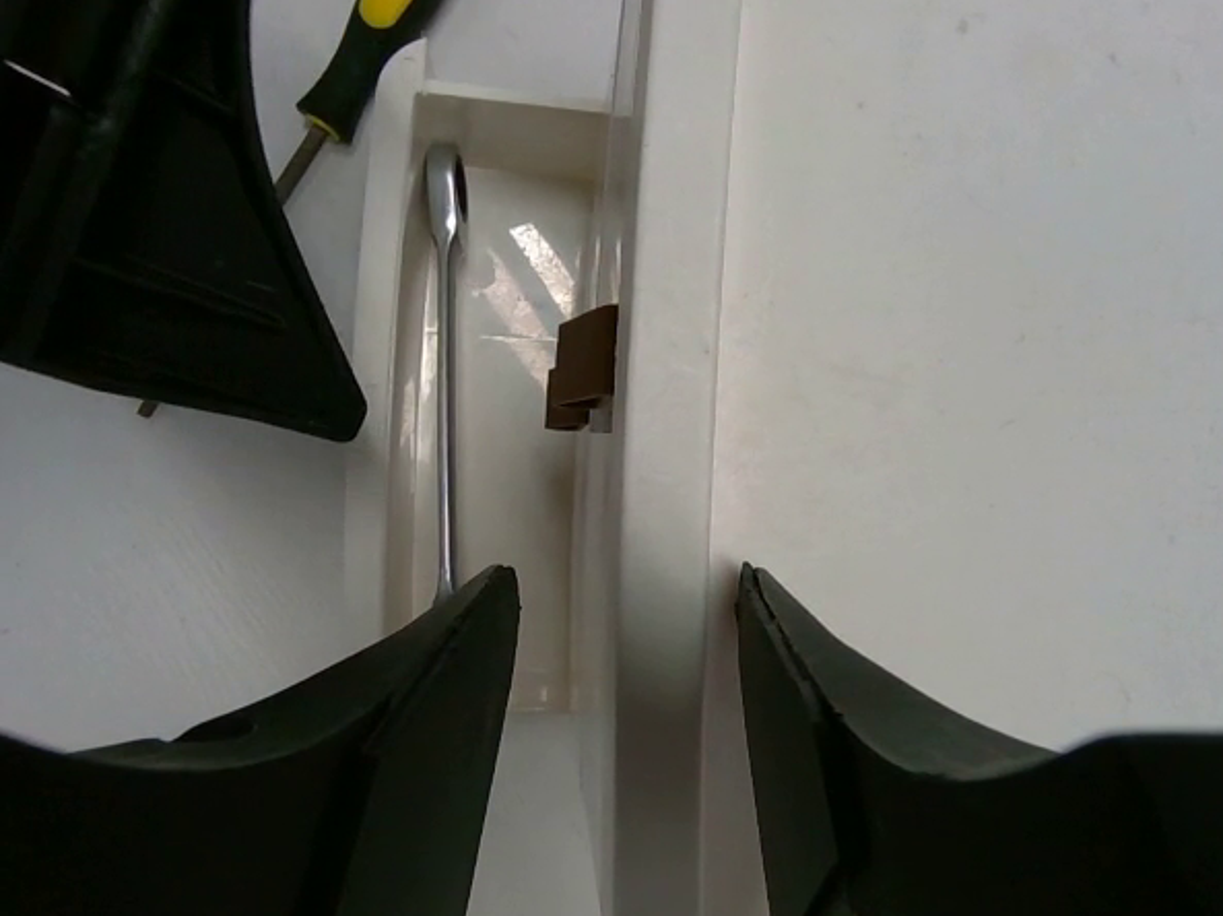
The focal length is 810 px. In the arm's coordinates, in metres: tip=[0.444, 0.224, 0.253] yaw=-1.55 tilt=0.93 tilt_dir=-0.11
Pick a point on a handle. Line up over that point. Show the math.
Handle: pixel (392, 17)
Spot straight below the gripper: (626, 584)
Error right in the image ≈ -0.077 m
Error up in the image ≈ 0.224 m
Image right, in the arm's axes = (cos(yaw), sin(yaw)) = (cos(-1.55), sin(-1.55)) = (0.021, -1.000)
Image up, in the arm's axes = (-sin(yaw), cos(yaw)) = (1.000, 0.021)
Move = error right × image right + error up × image up = -0.077 × (0.021, -1.000) + 0.224 × (1.000, 0.021) = (0.222, 0.082) m
Goal = tip + move = (0.444, 0.224) + (0.222, 0.082) = (0.666, 0.306) m
Distance to move = √(0.222² + 0.082²) = 0.237 m
Lined up before the move (within 0.02 m)? 0.237 ≥ 0.02, so no
